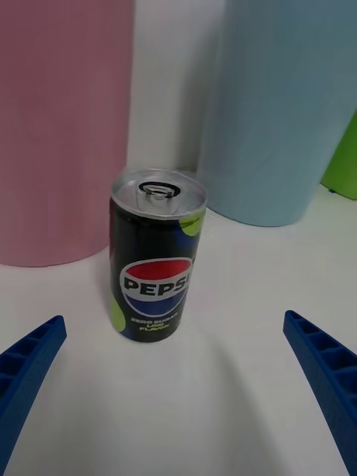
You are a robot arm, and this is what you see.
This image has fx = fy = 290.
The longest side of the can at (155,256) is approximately 4.4 inches.
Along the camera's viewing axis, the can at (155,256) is 5.9 inches out.
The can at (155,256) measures 2.0 inches across.
